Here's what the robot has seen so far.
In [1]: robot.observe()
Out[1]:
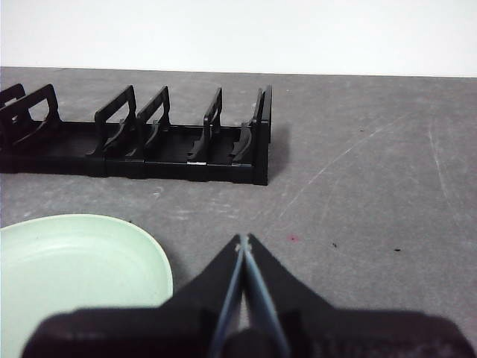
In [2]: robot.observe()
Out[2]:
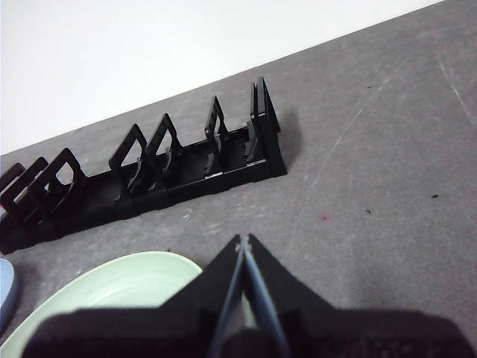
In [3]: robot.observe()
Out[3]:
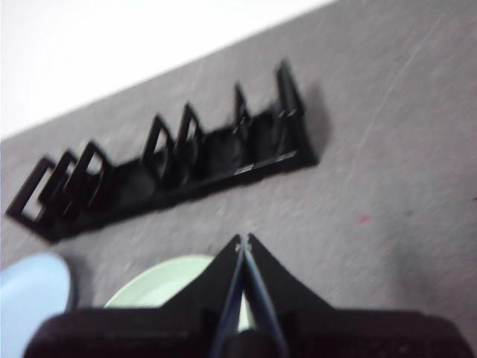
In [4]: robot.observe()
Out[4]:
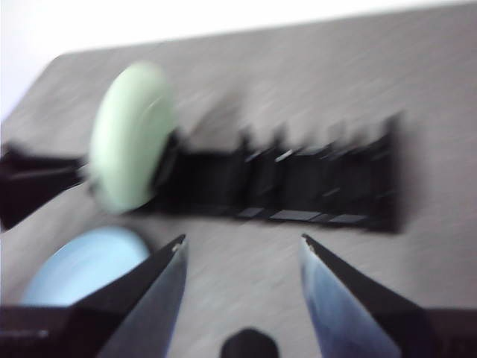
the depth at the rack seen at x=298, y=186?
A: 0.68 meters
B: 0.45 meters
B

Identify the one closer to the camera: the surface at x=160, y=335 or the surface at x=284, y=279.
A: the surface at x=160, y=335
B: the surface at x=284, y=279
A

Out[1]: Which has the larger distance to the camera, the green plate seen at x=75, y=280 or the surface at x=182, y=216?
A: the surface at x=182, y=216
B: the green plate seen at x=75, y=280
A

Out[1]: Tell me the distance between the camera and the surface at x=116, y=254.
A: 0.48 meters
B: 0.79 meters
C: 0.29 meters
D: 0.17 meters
C

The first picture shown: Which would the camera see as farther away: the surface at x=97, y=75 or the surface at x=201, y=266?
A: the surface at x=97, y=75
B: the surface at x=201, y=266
A

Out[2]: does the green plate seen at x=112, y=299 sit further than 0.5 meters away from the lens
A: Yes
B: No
B

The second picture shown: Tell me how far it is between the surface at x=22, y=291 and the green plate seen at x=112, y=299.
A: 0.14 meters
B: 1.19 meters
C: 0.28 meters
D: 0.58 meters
A

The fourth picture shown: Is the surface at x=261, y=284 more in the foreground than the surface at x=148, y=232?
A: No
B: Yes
B

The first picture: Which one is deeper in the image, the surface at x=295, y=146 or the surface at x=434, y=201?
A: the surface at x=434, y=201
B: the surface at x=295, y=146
B

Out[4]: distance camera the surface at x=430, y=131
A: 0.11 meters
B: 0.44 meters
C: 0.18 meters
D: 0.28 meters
B

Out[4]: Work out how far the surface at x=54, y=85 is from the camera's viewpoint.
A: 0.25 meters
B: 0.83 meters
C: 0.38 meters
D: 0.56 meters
B

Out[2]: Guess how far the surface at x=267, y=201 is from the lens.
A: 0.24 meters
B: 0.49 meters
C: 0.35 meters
C

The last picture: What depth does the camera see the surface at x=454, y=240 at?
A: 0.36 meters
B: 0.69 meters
A

